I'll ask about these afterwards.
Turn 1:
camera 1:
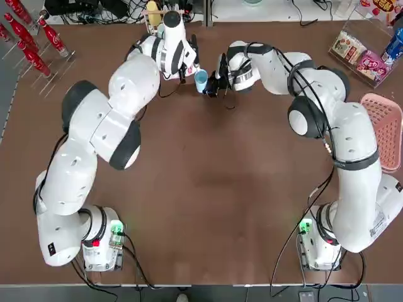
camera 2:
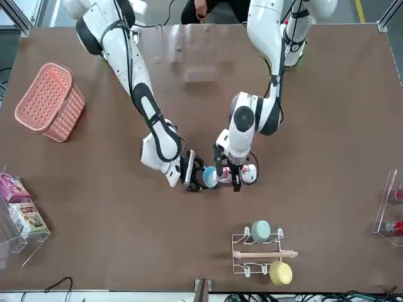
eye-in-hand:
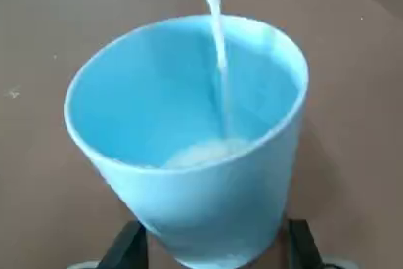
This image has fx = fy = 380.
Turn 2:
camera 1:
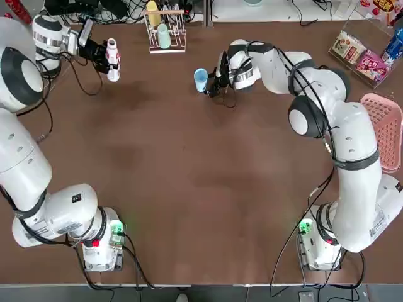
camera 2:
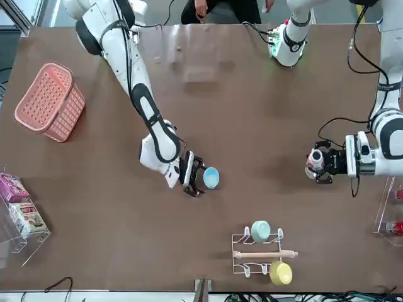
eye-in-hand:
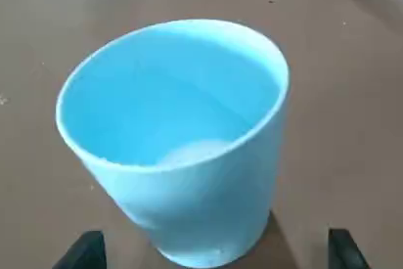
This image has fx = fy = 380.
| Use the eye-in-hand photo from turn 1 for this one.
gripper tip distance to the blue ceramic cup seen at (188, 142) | 4.2 cm |
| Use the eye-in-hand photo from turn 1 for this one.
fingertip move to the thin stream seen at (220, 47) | Right: 0.1 cm, then up: 7.5 cm, then back: 0.7 cm |
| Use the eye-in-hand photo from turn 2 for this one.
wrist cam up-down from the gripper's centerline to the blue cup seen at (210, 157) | Up: 4.5 cm |
